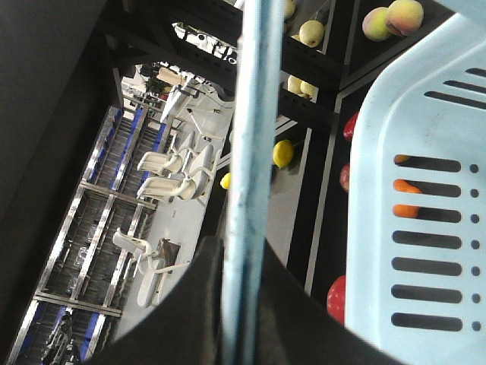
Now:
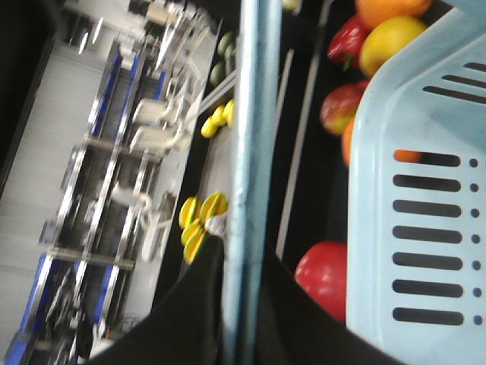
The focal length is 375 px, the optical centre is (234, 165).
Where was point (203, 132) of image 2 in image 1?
[222, 184]
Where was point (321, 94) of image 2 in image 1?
[340, 163]
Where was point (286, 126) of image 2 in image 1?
[308, 186]
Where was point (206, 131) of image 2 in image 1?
[225, 183]
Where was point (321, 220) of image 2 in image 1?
[339, 261]
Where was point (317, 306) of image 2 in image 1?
on the gripper
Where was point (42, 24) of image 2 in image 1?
[110, 94]
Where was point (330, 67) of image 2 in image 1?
[344, 144]
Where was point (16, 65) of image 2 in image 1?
[87, 125]
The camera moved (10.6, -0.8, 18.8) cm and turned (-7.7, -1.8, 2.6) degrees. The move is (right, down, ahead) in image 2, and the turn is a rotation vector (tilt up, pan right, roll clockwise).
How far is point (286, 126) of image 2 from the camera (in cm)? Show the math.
Same point in image 1: (308, 186)
Lens distortion: small
With the camera's turn undone = (308, 186) rotated by (7.7, 1.8, -2.6) degrees = (320, 132)
Shift in x = 320 − 286 = 34 px
Pixels from centre = 320 − 234 = 86 px
Depth = (focal length × move right − pixels from centre × move ahead) / shift = (375 × 10.6 − 86 × 18.8) / 34 = (3975 − 1616.8) / 34 = 2358.2 / 34 = 69.4 cm
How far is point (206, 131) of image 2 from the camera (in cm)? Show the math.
Same point in image 1: (225, 183)
Lens distortion: small
With the camera's turn undone = (225, 183) rotated by (7.7, 1.8, -2.6) degrees = (236, 133)
Shift in x = 236 − 206 = 30 px
Pixels from centre = 236 − 234 = 2 px
Depth = (focal length × move right − pixels from centre × move ahead) / shift = (375 × 10.6 − 2 × 18.8) / 30 = (3975 − 37.6) / 30 = 3937.4 / 30 = 131.2 cm
